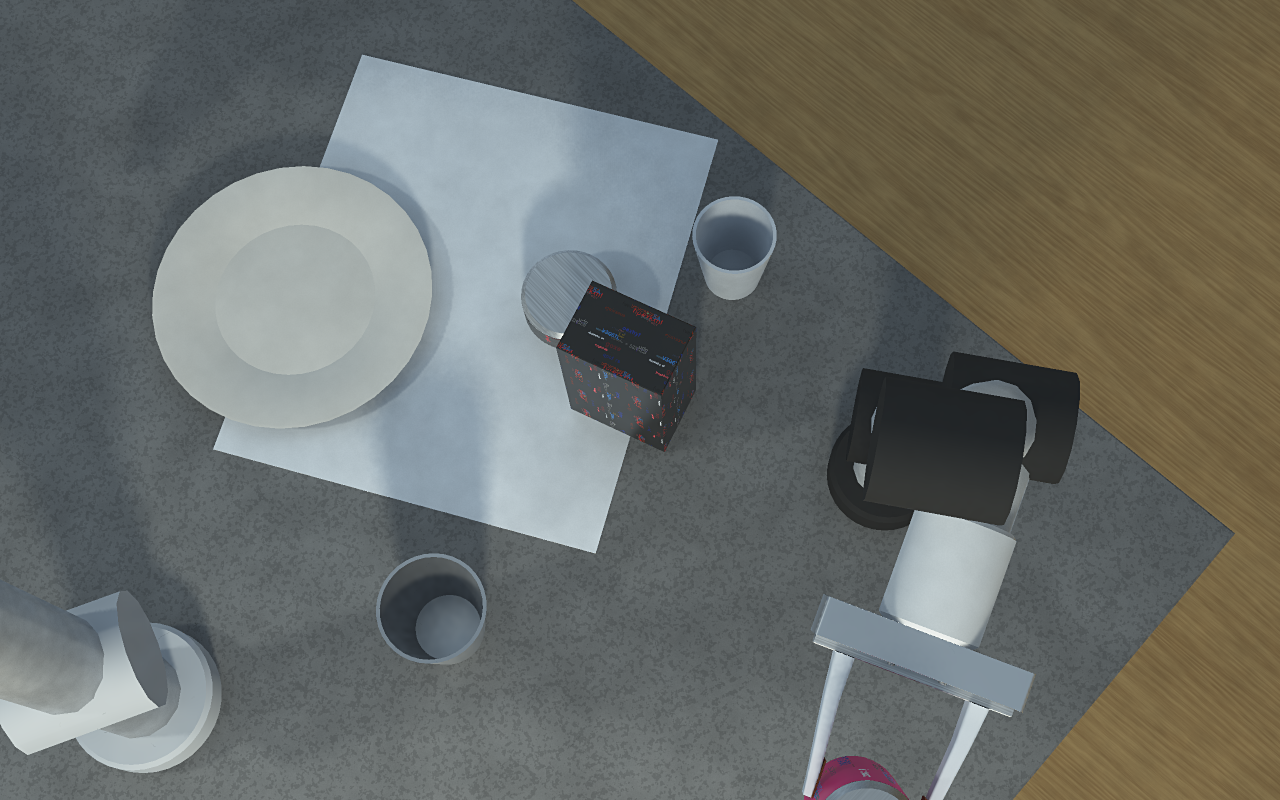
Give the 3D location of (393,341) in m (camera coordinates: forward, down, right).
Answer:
(1.407, -0.052, -0.220)

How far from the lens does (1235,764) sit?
2.188 m

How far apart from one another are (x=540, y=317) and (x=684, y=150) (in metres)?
0.222

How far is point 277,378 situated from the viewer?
1.407 metres

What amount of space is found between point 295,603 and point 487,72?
1.742ft

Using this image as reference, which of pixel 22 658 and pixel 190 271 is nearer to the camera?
pixel 22 658

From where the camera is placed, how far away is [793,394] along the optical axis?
54.89 inches

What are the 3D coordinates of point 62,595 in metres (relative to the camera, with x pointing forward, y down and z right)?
(1.360, 0.169, -0.498)

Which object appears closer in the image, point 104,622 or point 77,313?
point 104,622

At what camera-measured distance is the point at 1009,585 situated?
1.336m

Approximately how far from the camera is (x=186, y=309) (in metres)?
1.425

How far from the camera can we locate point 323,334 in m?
1.420

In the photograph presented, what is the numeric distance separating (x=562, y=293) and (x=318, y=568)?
0.319m

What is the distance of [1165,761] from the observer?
7.193ft

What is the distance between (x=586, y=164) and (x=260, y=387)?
36.1cm

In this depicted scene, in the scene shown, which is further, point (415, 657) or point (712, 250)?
point (712, 250)

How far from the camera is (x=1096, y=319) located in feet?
7.859
